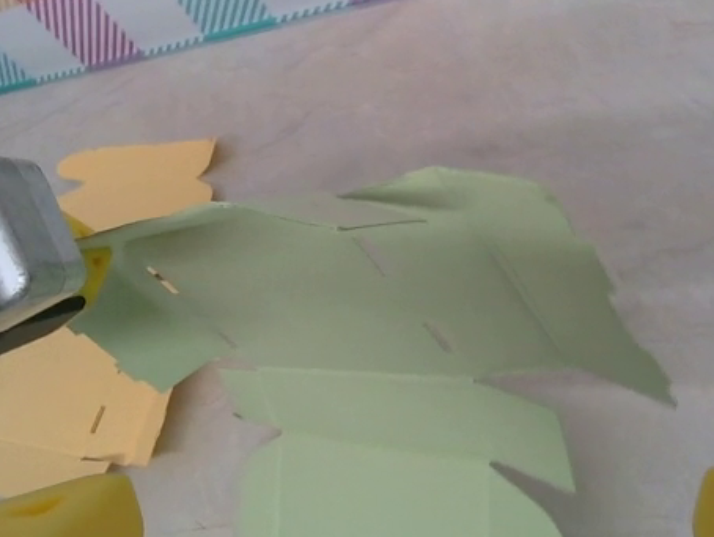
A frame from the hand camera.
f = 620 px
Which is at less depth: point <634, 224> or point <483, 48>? point <634, 224>
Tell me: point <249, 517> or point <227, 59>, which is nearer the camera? point <249, 517>
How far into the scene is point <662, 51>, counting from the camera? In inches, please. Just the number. 16.1
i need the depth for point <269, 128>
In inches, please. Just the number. 21.3
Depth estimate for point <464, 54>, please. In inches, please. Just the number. 19.2
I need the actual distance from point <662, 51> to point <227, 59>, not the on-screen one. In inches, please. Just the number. 15.8
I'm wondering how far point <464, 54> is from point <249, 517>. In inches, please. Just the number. 14.6
